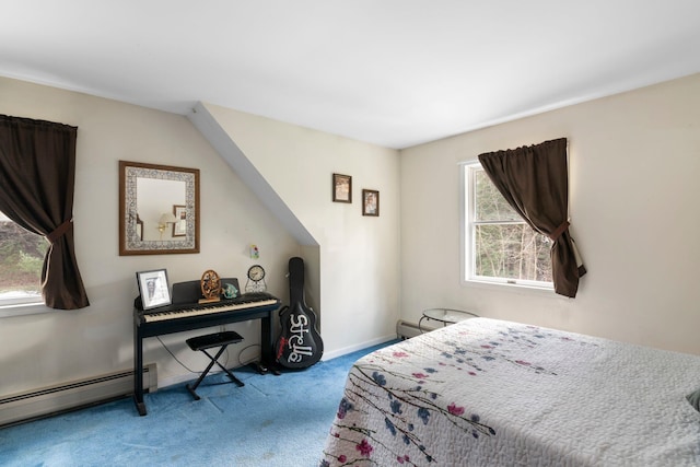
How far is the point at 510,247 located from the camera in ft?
10.9

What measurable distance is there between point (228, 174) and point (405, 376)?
257cm

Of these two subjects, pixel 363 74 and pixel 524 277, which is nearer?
pixel 363 74

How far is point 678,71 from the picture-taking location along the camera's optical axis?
7.37 ft

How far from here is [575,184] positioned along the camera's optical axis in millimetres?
2783

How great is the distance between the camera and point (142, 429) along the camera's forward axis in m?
2.24

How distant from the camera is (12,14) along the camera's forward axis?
164cm

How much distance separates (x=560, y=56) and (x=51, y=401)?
4138 millimetres

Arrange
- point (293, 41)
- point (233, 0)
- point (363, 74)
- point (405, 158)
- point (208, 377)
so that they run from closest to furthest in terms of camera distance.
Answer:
point (233, 0)
point (293, 41)
point (363, 74)
point (208, 377)
point (405, 158)

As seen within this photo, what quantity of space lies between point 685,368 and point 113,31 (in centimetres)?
340

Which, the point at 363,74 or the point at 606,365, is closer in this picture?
the point at 606,365

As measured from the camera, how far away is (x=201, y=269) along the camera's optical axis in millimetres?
3096

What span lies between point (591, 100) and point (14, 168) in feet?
14.2

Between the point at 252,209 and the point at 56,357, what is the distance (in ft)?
6.22

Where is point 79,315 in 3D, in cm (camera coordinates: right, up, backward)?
(-207, -63, -255)

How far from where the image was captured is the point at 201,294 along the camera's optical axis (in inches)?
117

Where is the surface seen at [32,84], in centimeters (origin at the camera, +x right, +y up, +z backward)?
(-228, 107, -239)

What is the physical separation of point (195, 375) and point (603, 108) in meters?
4.12

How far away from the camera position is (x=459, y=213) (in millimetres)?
3611

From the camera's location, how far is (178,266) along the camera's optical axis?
2977 millimetres

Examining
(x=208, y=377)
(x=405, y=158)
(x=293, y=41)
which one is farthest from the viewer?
(x=405, y=158)

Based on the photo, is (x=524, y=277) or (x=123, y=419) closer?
(x=123, y=419)

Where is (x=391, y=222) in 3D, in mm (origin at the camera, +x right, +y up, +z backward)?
(519, 138, -4211)
